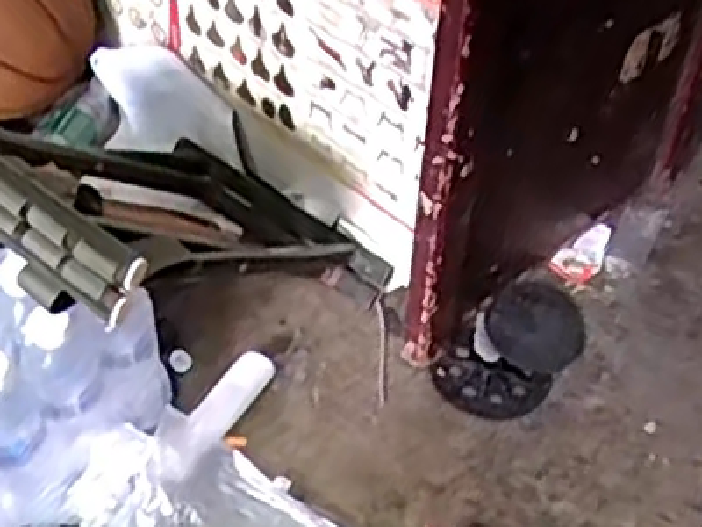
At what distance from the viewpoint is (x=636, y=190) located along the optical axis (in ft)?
4.061

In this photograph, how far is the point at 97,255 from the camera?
74.6 cm

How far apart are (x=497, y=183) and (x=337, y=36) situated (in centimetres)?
20.8

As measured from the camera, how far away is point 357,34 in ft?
3.047

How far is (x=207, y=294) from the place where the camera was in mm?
1060

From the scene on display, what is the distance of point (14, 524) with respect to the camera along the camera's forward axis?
0.911 meters

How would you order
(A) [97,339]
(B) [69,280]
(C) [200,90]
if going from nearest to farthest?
(B) [69,280] → (A) [97,339] → (C) [200,90]

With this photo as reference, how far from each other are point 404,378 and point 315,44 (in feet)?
1.118

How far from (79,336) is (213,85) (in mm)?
420

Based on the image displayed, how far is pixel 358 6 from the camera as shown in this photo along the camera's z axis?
905 millimetres

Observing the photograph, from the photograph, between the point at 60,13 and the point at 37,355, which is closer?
the point at 37,355

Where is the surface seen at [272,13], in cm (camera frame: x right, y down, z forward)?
(-7.6, -24.3, 100.8)

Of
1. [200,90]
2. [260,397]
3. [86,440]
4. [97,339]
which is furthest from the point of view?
[200,90]

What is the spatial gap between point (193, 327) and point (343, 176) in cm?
22.2

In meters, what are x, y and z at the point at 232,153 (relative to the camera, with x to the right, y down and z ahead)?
(-0.137, -0.127, 1.194)

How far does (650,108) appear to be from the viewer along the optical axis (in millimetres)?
1155

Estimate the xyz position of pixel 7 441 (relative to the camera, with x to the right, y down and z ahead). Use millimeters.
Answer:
(-270, 140, 809)

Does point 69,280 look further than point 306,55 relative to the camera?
No

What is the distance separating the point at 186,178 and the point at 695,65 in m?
0.580

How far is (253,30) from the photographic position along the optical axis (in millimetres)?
1053

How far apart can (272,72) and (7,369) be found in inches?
17.19

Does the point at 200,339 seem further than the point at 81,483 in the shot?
Yes

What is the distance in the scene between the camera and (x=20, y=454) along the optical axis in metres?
0.822
